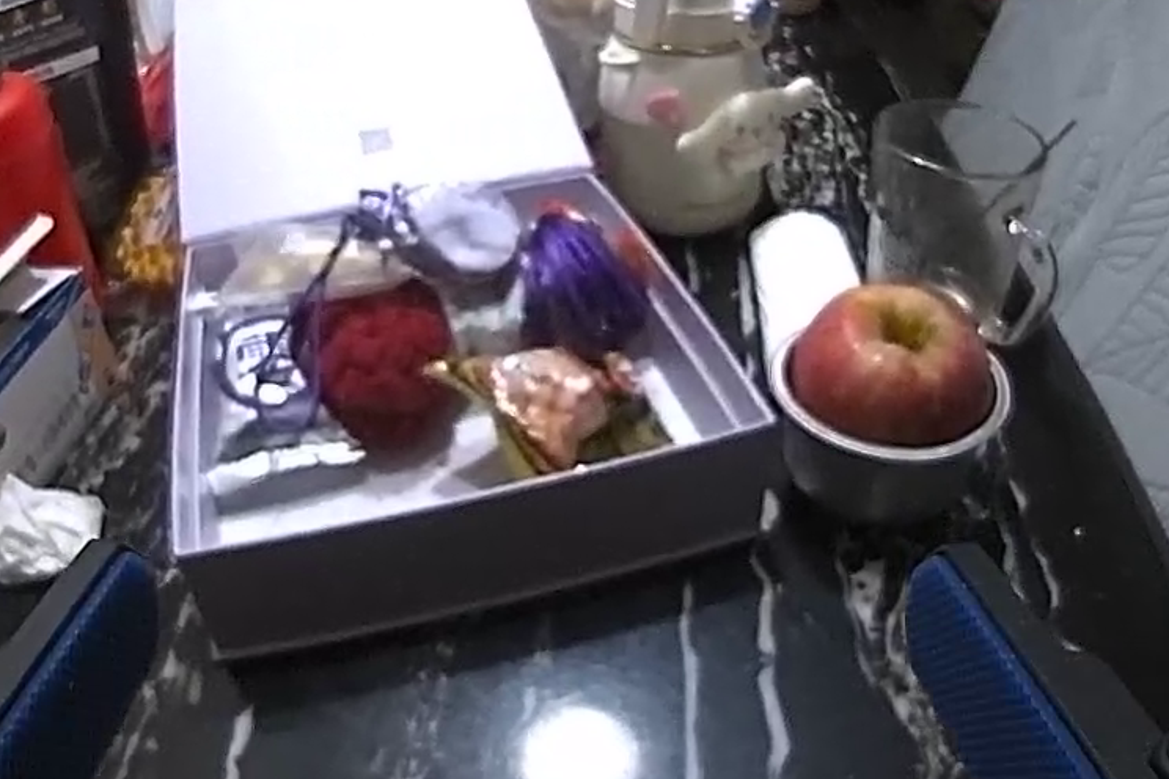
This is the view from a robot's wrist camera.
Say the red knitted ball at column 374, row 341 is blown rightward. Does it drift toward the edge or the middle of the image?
the middle
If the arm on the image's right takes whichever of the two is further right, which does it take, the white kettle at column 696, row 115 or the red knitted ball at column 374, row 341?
the white kettle
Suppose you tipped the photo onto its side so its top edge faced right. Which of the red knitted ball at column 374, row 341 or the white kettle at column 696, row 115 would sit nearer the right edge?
the white kettle
